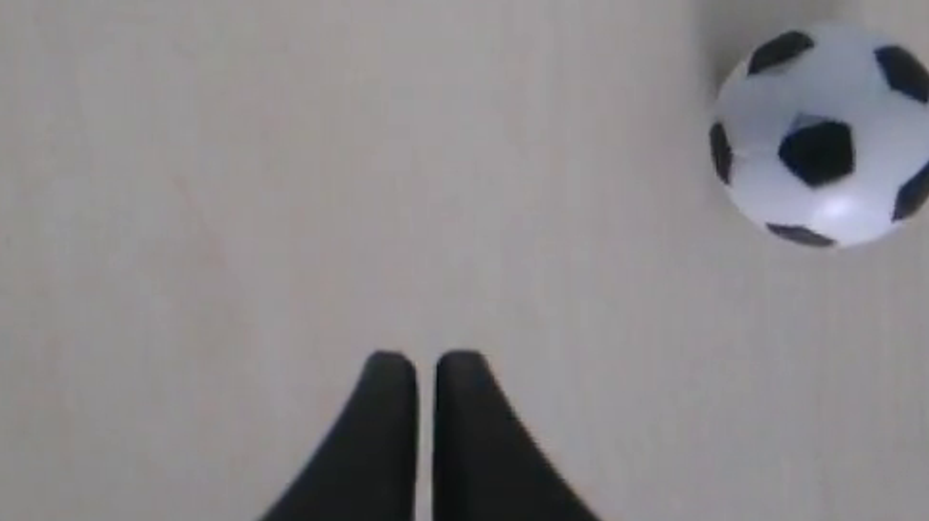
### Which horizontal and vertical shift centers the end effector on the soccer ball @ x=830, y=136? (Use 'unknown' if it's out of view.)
58 millimeters right and 28 millimeters up.

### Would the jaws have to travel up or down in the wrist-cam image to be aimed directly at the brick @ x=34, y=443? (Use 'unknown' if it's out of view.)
unknown

